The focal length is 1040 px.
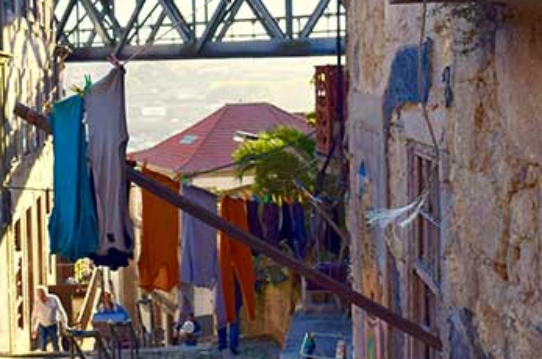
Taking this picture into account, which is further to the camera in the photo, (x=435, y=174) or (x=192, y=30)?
(x=192, y=30)

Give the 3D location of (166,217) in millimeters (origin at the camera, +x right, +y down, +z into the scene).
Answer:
(-1909, 692, 19058)

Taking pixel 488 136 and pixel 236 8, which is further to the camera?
pixel 236 8

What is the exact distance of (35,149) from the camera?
24877mm

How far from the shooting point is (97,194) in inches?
261

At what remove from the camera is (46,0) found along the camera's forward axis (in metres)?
26.1

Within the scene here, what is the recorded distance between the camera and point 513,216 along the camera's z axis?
3.52 metres

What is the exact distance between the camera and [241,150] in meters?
24.6

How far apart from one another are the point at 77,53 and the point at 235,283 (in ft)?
42.1

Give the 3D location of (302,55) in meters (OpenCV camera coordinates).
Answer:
(0.71, -2.82, 23.58)

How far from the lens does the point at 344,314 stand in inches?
784

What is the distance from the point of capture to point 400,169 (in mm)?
6242

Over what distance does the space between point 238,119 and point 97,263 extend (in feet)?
96.4

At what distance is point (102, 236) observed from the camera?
22.3 feet

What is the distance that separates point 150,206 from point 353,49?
10.4 m

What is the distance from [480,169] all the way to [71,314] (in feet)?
75.7

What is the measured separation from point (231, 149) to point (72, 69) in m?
9.98

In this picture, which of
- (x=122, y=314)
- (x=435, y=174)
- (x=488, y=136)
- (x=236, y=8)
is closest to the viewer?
(x=488, y=136)

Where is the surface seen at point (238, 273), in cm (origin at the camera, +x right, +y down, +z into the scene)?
(-58, 165, 1851)

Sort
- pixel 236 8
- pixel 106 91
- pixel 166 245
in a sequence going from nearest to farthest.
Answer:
pixel 106 91 < pixel 166 245 < pixel 236 8

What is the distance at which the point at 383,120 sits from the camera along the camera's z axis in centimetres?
687

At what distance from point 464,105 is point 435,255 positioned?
4.08 feet

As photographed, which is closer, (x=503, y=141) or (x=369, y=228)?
(x=503, y=141)
